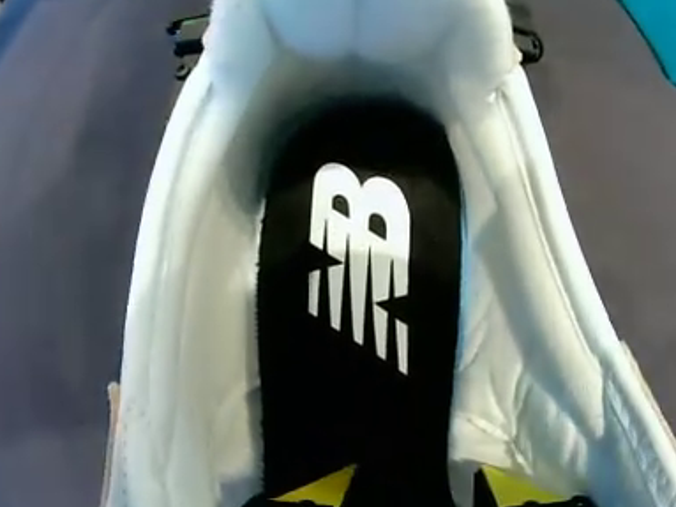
Give the 3D distance separating the point at x=265, y=292 and the point at x=560, y=177. In centimetres, please.
around 14.2 cm
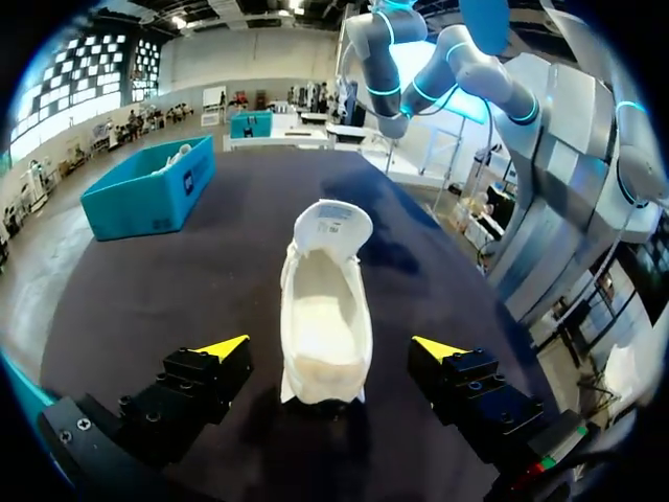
Give the 3D distance separating the point at x=480, y=329 and the point at x=433, y=304. In centimetres, please.
around 10.2 cm
